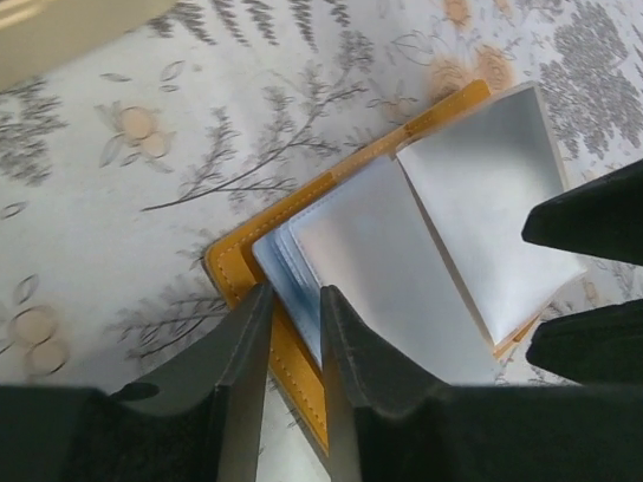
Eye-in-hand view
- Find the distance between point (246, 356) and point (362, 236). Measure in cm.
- 8.4 centimetres
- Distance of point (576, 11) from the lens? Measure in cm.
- 33.8 centimetres
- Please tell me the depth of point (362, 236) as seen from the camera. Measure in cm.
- 16.9 centimetres
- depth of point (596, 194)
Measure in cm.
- 15.7 centimetres
